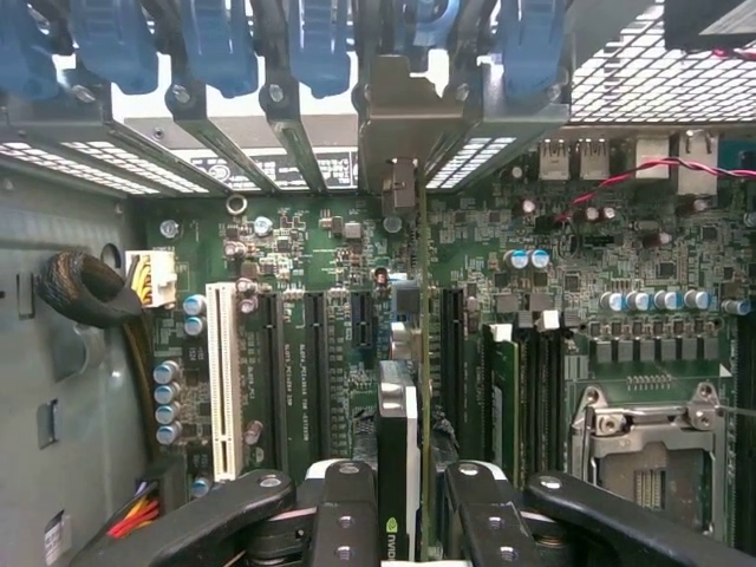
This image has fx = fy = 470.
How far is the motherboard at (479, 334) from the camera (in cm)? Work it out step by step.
Real size ≈ 26.9 cm
Edge pixels: (167, 308), (737, 356)
Apparent size = √((737 − 167)² + (356 − 308)²) = 572 px
Depth = focal length × real size ÷ apparent size = 470 × 26.9 ÷ 572 = 22.1 cm
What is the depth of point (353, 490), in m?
0.095
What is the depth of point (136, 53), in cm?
9.0
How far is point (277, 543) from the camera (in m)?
0.090
